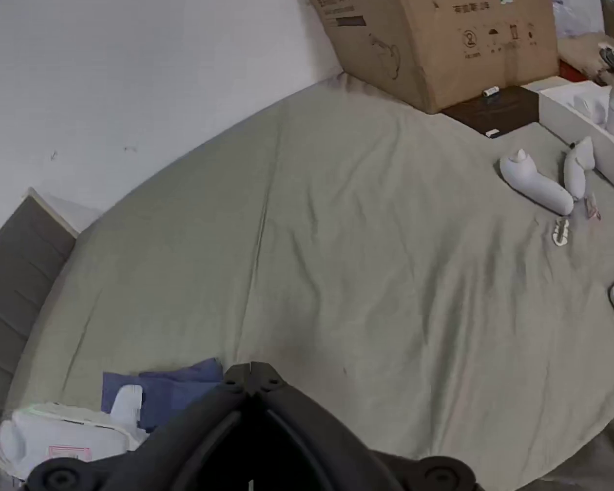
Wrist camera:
### Range to the surface at (450, 409)? Report lengths in centimeters. No need to be exact.
21

### Please report how much more distance separates the camera from the surface at (236, 150) than from the surface at (409, 362). Report lengths in centimeters. No need to be exact.
54

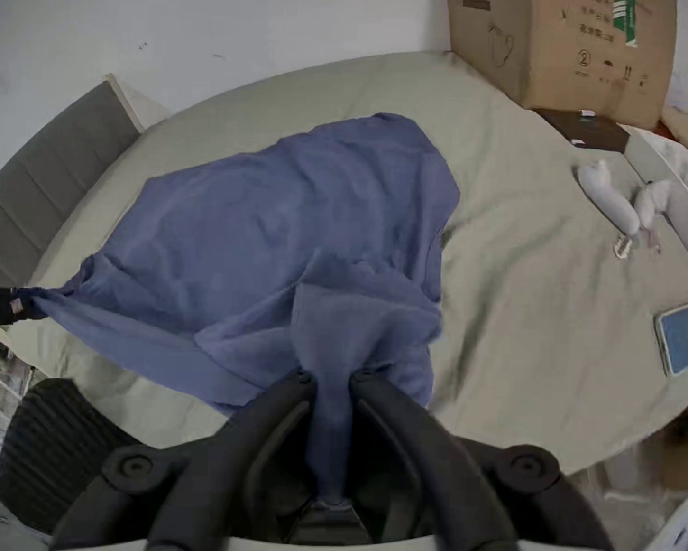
### Range to the surface at (361, 37)? Report lengths in centimeters. No need to be exact.
74

### Please report how much more distance separates the camera from the surface at (188, 99) than from the surface at (419, 427). Report lengths in centimeters. No need to be exact.
86

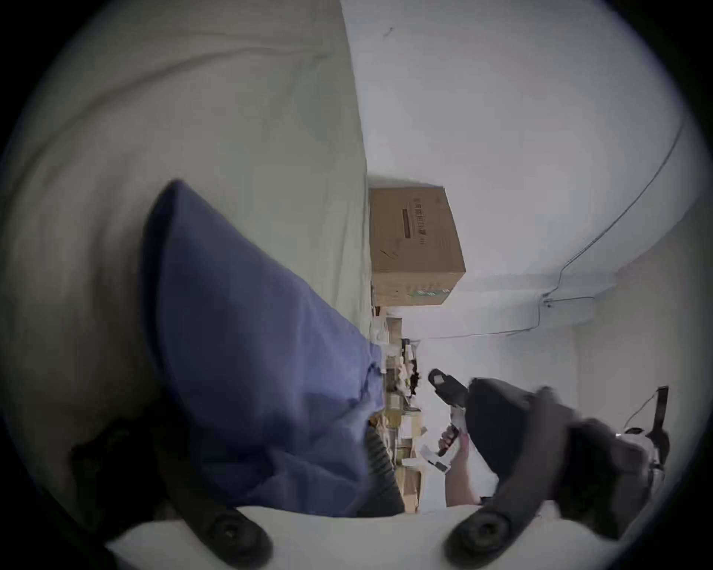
### Range to the surface at (419, 228)? Report lengths in centimeters. No need to be exact.
108

